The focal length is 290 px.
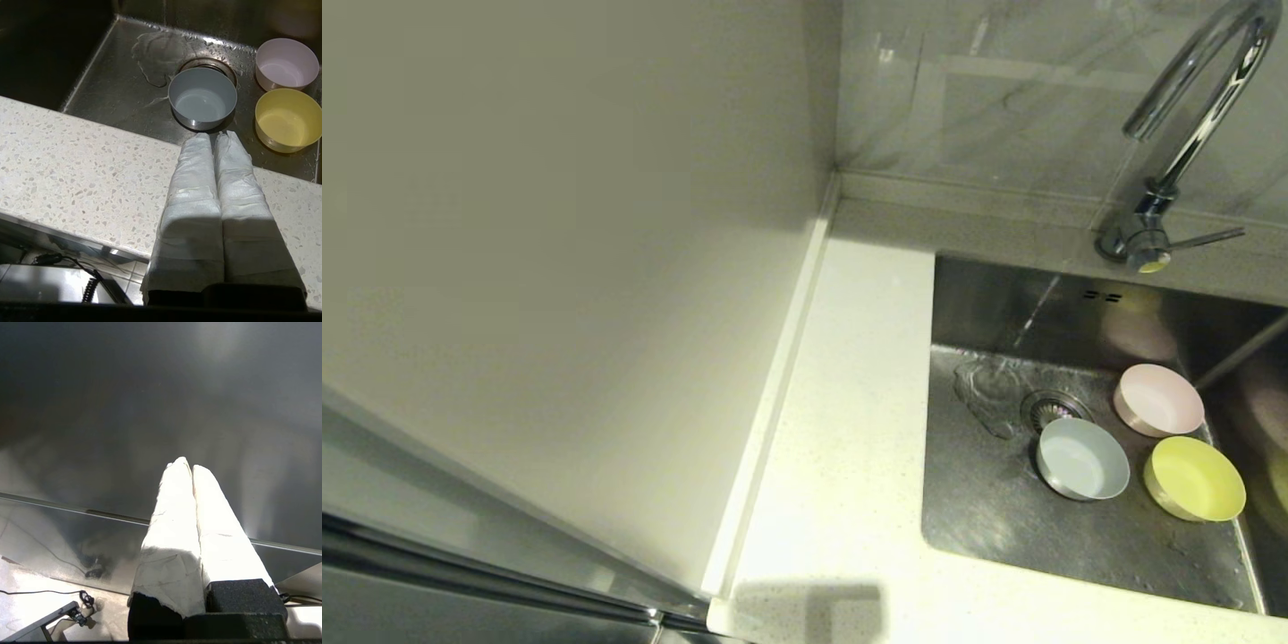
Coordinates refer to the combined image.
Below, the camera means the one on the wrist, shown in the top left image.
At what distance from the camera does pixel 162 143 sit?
0.247 metres

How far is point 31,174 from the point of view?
236 millimetres

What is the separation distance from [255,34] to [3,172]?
43.8cm

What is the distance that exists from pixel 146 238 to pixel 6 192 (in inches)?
4.49

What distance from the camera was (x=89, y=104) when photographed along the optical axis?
0.482 metres

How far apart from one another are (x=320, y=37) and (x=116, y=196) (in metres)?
0.422

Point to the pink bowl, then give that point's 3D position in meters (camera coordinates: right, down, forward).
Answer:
(287,62), at (0.210, -0.164, 0.464)

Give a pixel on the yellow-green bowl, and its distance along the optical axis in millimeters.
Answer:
[289,118], 417 millimeters

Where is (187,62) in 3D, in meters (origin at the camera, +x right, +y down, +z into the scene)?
(0.048, -0.173, 0.506)

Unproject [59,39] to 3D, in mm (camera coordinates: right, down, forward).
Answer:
(-149, -179, 437)

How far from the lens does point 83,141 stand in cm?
25.0

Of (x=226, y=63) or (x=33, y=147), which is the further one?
(x=226, y=63)

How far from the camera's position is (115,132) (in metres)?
0.255

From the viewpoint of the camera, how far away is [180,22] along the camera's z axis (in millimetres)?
518

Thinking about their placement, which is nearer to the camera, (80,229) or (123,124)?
(80,229)

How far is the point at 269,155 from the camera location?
0.426m

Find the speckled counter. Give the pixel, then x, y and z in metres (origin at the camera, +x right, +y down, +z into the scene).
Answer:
(30, 152), at (-0.107, -0.007, 0.246)

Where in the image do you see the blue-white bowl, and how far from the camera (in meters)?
(203,97), 0.464 meters

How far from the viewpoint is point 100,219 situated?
0.220 metres

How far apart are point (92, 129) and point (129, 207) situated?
0.081m
